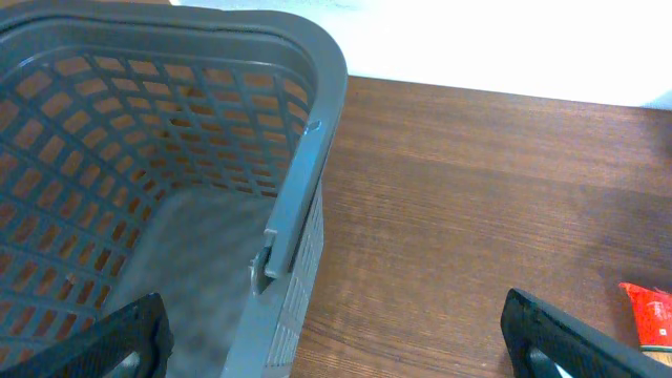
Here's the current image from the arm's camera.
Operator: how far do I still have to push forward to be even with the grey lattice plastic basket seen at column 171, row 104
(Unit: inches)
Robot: Roughly 11 in ahead of the tips.
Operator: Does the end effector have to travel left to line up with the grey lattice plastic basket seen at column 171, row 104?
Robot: Yep
